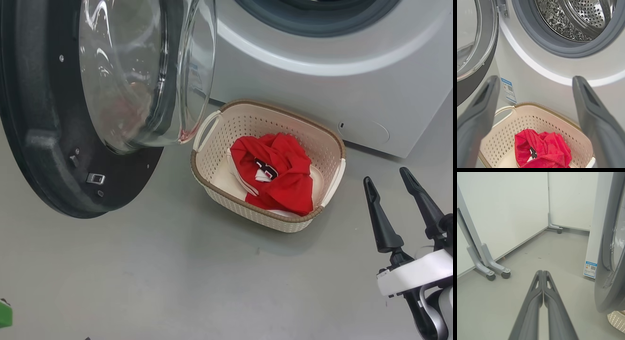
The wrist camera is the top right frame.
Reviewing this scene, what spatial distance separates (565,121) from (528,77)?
0.19 meters

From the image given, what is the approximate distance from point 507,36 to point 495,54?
0.418 feet

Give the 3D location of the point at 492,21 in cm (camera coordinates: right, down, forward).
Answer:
(-11.9, -15.2, 44.7)

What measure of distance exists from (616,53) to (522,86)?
344 millimetres

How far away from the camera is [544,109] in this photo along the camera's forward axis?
55.3 cm

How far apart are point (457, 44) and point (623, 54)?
0.35 metres

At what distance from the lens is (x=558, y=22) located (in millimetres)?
490

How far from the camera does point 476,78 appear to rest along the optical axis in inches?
18.38

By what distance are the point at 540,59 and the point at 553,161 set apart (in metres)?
0.28

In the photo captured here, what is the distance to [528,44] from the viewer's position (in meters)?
0.55

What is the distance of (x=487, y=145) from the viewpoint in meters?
0.53

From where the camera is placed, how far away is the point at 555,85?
0.55 meters

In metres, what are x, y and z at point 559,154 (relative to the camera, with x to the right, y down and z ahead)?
(0.041, 0.161, 0.438)

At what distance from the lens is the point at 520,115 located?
23.79 inches

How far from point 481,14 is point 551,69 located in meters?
0.24

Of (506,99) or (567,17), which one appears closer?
(567,17)

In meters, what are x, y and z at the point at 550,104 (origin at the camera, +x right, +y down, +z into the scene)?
(0.029, 0.066, 0.618)

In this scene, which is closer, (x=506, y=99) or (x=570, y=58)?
(x=570, y=58)

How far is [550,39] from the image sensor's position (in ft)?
1.70

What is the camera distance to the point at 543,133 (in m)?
0.58

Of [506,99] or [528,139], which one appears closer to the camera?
[528,139]
